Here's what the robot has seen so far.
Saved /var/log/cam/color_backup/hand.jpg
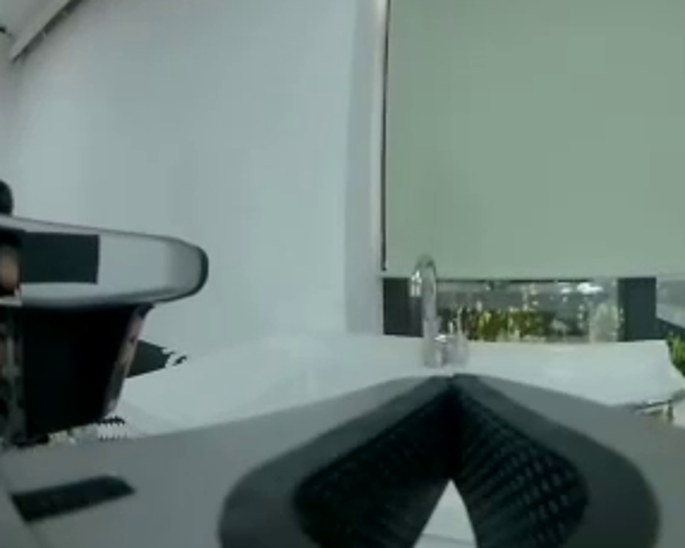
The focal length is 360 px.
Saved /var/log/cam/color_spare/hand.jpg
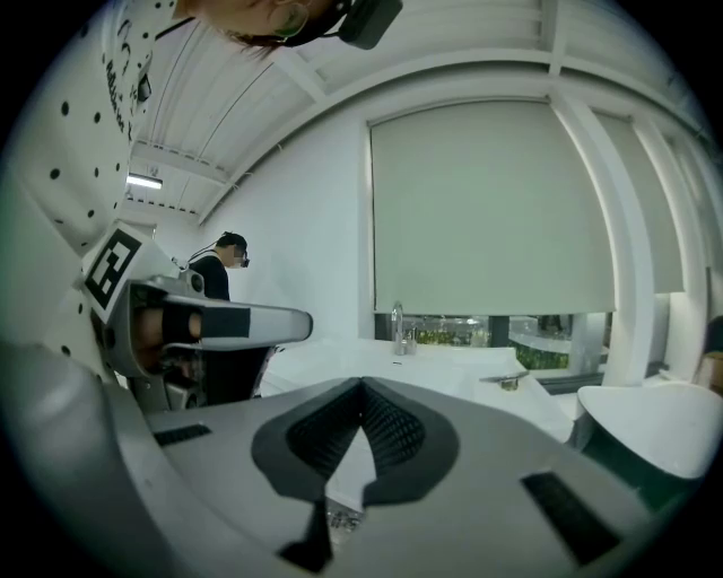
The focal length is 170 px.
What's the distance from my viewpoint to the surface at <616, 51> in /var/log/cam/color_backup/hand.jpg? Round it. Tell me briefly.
It's roughly 67 centimeters from the lens.
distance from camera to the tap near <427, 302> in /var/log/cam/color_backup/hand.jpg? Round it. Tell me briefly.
Maybe 76 centimeters.
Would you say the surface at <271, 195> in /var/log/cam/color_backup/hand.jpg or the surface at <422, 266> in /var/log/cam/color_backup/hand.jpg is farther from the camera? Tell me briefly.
The surface at <271, 195> in /var/log/cam/color_backup/hand.jpg, by depth.
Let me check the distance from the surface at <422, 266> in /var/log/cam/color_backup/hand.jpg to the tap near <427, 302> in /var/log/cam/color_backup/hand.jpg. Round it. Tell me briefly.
Around 11 centimeters, point to point.
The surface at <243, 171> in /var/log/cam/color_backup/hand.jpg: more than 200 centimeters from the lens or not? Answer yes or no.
No.
